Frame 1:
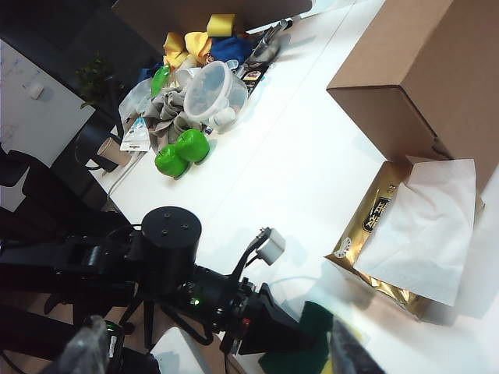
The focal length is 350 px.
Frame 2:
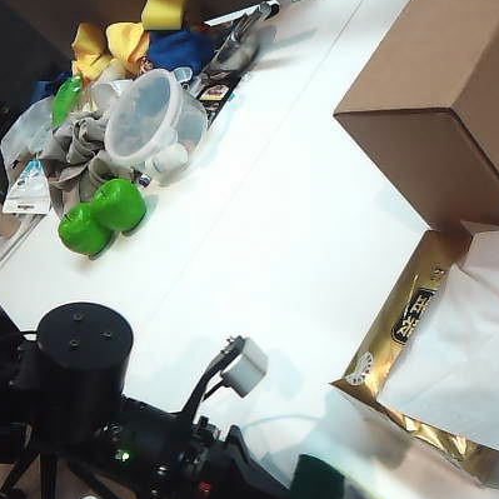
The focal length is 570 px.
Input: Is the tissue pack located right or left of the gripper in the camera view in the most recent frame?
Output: right
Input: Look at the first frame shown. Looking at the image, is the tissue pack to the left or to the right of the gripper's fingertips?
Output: right
